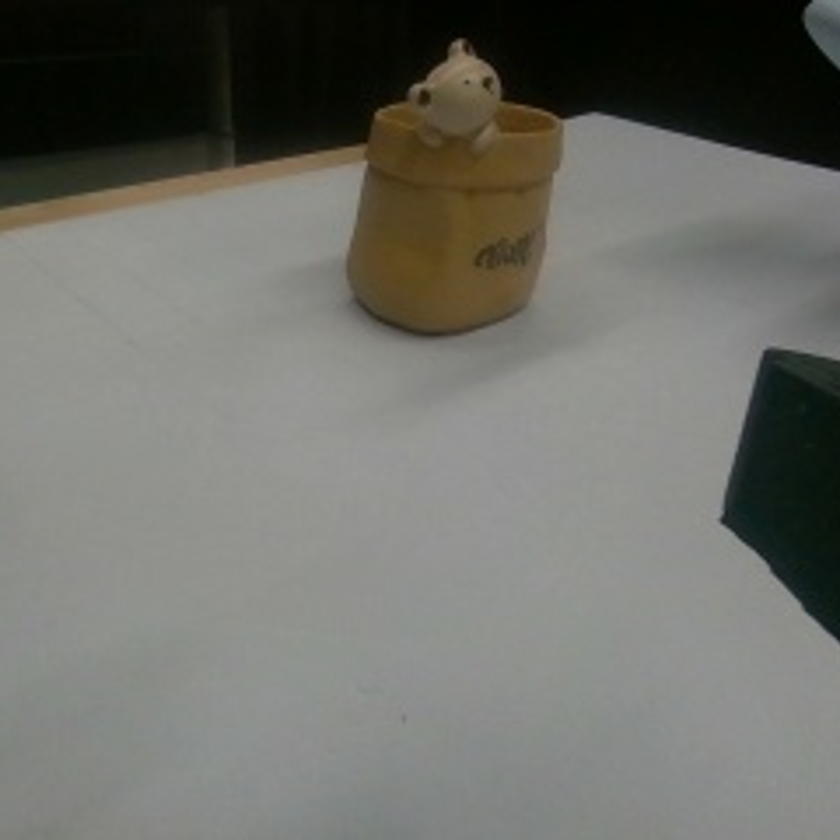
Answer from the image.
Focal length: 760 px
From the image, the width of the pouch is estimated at 73 mm.
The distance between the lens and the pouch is 289 mm.
